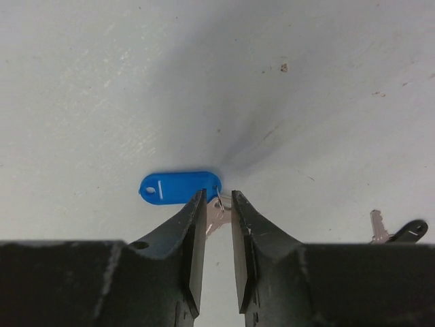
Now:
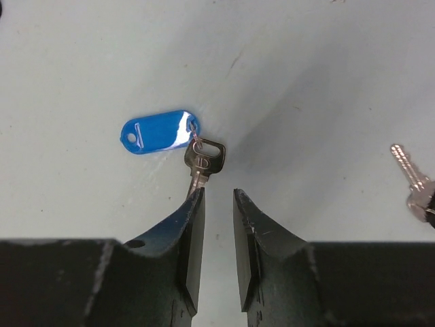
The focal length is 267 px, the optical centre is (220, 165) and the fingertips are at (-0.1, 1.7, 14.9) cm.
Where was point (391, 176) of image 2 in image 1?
[364, 230]
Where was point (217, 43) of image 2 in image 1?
[257, 113]
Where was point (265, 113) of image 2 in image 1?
[283, 180]
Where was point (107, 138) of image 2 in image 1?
[123, 188]
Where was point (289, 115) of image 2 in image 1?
[303, 183]
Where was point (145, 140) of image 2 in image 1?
[165, 194]
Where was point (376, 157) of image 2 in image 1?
[358, 217]
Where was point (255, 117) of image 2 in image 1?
[274, 183]
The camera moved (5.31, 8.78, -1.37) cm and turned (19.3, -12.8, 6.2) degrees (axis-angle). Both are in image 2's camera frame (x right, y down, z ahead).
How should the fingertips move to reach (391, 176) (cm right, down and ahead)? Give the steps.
In image 1: (364, 230)
Lens distortion: small
With the camera's turn undone = (364, 230) rotated by (-19.3, 12.8, -6.2) degrees = (503, 336)
Parallax in y = 336 - 176 = 160 px
Pixels from centre = 336 - 165 = 171 px
Depth = (focal length * move down - pixels from centre * move ahead) / parallax = (267 * 8.78 - 171 * (-1.37)) / 160 = (2344.26 - (-234.27)) / 160 = 2578.53 / 160 = 16.1 cm
Right of the camera ~ 10.5 cm
Down from the camera ~ 0.7 cm
From the fingertips = (right, down, depth) - fingertips = (10.5, 0.7, 16.1) - (-0.1, 1.7, 14.9) = (10.6, -1.0, 1.2) cm
Between the fingers? no
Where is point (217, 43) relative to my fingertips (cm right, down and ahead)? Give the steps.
In image 1: (257, 113)
Lens distortion: small
With the camera's turn undone = (257, 113) rotated by (-19.3, 12.8, -6.2) degrees = (319, 196)
Parallax in y = 196 - 43 = 153 px
Pixels from centre = 196 - 165 = 31 px
Depth = (focal length * move down - pixels from centre * move ahead) / parallax = (267 * 8.78 - 31 * (-1.37)) / 153 = (2344.26 - (-42.47)) / 153 = 2386.73 / 153 = 15.6 cm
Right of the camera = (x - centre x) * depth / focal length = (217 - 220) * 15.6 / 267 = -0.2 cm
Down from the camera = (y - centre y) * depth / focal length = (43 - 165) * 15.6 / 267 = -7.1 cm
From the fingertips = (right, down, depth) - fingertips = (-0.2, -7.1, 15.6) - (-0.1, 1.7, 14.9) = (-0.1, -8.8, 0.7) cm
Between the fingers? no
